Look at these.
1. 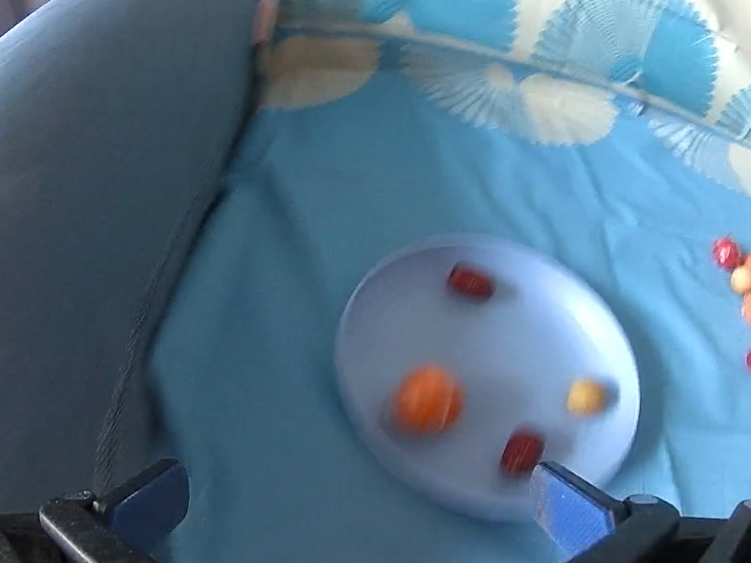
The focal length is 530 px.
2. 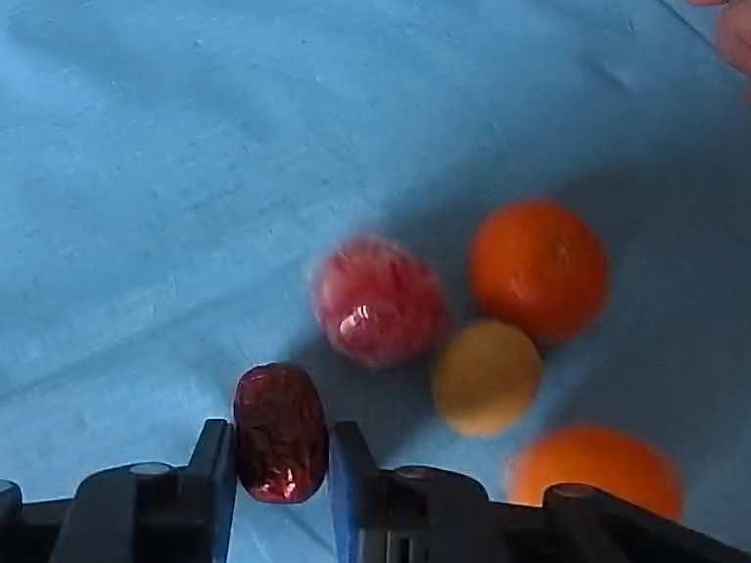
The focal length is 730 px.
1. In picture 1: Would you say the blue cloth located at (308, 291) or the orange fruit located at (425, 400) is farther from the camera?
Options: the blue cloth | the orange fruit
the blue cloth
